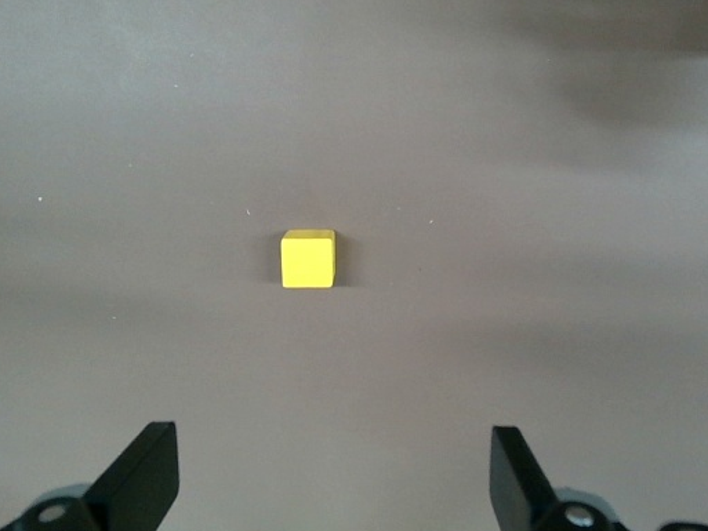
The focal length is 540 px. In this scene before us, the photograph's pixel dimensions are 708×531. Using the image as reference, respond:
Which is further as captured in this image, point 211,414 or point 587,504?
point 211,414

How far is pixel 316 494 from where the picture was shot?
0.648 meters

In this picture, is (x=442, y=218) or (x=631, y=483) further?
(x=631, y=483)

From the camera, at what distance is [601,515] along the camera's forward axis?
0.105 m

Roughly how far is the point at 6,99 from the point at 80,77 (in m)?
0.083

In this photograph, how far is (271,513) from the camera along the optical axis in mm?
658

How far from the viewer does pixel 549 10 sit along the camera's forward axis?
19.49 inches

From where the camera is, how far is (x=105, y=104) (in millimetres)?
543

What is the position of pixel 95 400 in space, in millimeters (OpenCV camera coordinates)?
(-298, 156, 632)

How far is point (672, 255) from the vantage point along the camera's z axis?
54.9cm

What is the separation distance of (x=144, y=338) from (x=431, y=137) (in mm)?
384

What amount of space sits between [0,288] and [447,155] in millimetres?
509

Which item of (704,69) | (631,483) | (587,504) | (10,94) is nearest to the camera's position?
(587,504)

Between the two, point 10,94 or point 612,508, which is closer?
point 10,94

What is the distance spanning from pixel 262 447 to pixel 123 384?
176 mm

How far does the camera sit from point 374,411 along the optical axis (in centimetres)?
61.5

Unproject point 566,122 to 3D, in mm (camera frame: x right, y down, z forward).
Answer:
(213, -144, 521)

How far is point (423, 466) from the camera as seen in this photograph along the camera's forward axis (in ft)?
2.068

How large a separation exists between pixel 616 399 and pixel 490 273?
20.9 centimetres

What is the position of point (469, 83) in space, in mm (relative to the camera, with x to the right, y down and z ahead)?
(115, -181, 517)

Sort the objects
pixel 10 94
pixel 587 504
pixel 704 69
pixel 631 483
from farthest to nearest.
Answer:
pixel 631 483 > pixel 10 94 > pixel 704 69 > pixel 587 504

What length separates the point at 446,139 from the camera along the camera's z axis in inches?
20.97

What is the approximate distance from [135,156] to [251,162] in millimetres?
121
